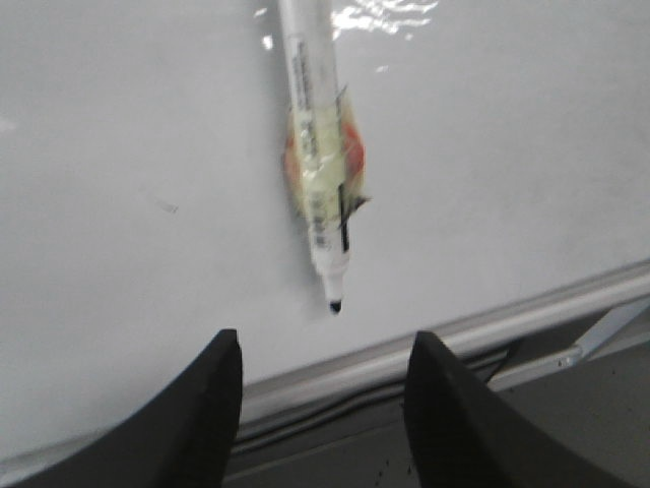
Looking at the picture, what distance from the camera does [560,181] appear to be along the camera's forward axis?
8.39 inches

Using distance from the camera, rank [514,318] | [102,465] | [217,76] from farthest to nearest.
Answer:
[514,318], [217,76], [102,465]

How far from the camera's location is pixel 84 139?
0.17 metres

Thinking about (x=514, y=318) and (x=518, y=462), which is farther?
(x=514, y=318)

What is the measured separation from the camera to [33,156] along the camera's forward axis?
0.557 feet

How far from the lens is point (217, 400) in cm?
9.1

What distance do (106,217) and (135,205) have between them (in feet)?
0.04

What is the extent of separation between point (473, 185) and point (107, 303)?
151 millimetres

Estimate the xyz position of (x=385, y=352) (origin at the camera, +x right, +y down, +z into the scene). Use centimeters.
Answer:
(2.7, 5.8, 22.7)

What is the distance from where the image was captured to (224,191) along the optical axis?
0.609ft

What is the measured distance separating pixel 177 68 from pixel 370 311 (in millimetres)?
123

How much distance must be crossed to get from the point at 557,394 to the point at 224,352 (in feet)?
3.55

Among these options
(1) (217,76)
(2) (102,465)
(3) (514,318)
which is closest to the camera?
(2) (102,465)

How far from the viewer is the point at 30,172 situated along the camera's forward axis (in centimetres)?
17.2

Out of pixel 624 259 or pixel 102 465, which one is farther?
pixel 624 259

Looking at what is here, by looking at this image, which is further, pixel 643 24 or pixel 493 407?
pixel 643 24

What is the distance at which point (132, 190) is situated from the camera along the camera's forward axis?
17.9cm

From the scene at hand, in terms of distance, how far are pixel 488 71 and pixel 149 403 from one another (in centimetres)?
16.4

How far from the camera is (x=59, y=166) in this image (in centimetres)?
17.2

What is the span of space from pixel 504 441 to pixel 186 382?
5.2cm

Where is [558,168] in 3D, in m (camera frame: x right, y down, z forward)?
(0.097, -0.023, 0.210)

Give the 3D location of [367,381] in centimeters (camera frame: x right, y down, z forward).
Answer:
(1.9, 7.3, 23.1)

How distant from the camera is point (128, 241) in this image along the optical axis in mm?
185
